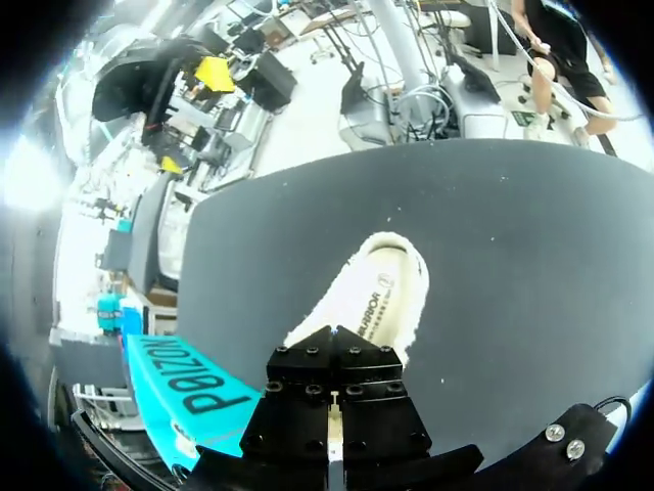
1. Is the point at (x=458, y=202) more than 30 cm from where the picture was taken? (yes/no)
No
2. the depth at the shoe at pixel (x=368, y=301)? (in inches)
About 7.3 in
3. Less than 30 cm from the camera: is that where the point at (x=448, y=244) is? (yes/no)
Yes
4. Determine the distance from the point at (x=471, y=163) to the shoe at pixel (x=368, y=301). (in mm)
About 199 mm
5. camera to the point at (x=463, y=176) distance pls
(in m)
About 0.205 m
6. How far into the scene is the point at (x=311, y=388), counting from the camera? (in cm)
About 6.7 cm
